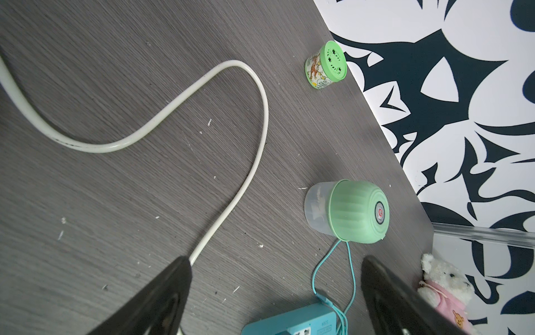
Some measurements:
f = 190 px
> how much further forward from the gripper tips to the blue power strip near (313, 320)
~8.3 centimeters
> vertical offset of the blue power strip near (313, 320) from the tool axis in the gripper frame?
23.0 centimeters down
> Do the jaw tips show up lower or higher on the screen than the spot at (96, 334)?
higher
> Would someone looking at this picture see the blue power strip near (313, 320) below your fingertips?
yes
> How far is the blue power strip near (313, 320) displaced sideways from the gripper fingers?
5.9 centimeters to the right
